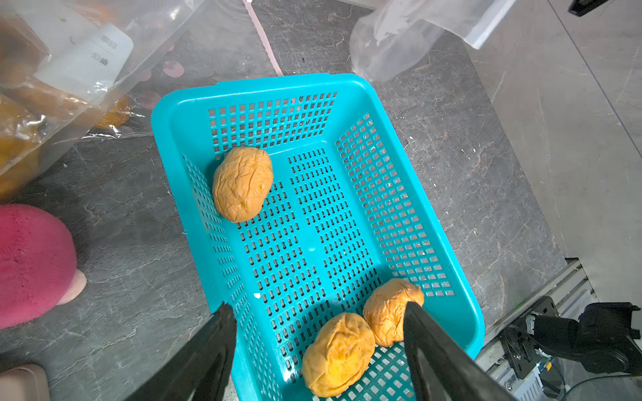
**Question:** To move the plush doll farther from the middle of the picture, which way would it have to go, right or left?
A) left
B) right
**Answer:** A

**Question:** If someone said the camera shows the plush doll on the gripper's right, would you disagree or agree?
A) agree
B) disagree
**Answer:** B

